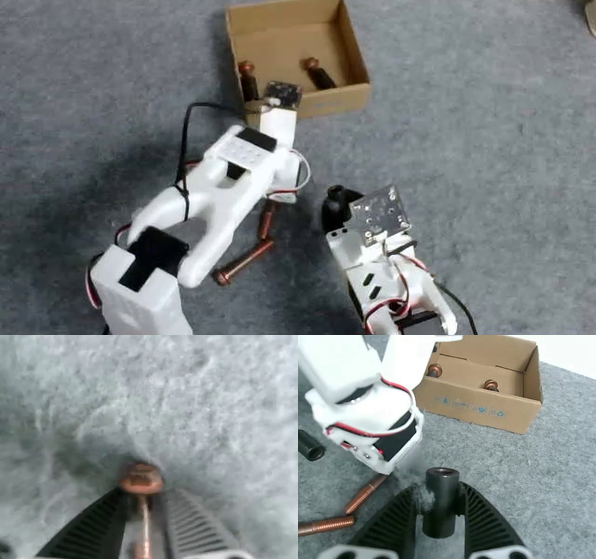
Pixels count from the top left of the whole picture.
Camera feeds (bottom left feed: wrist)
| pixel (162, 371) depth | 10.0 centimetres |
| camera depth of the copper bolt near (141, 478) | 10.8 centimetres |
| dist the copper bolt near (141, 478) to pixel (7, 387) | 6.8 centimetres |
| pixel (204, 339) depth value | 9.7 centimetres |
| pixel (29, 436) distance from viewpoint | 10.7 centimetres |
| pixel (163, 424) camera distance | 10.6 centimetres |
